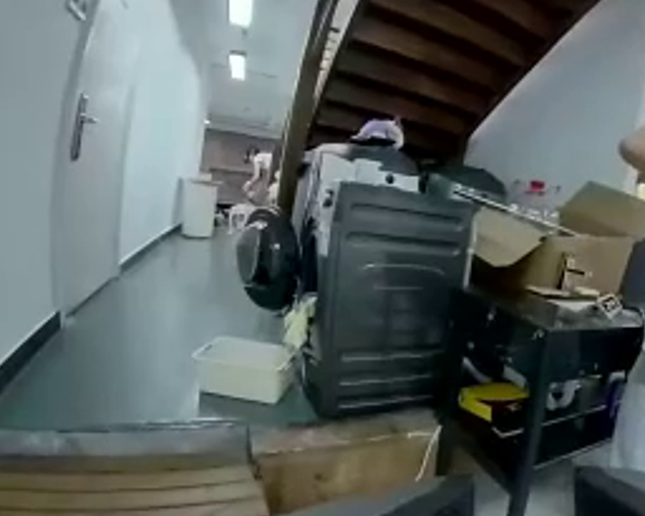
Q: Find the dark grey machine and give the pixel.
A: (384, 300)
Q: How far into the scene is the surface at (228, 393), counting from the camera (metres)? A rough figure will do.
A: About 1.6 metres.
